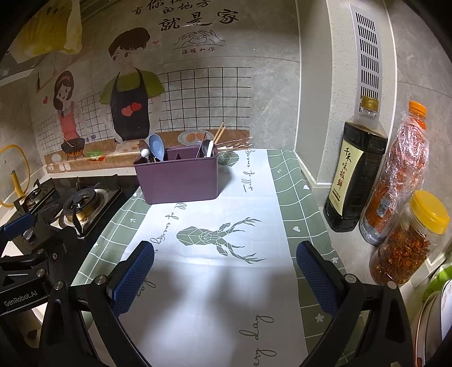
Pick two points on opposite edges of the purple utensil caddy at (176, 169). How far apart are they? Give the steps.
Actual size ≈ 13.4 cm
Endpoints: (174, 147), (179, 202)
Apparent size = sqrt((179 - 174)^2 + (202 - 147)^2) = 55 px
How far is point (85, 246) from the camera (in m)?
0.26
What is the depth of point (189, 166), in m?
0.35
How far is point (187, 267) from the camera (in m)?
0.26
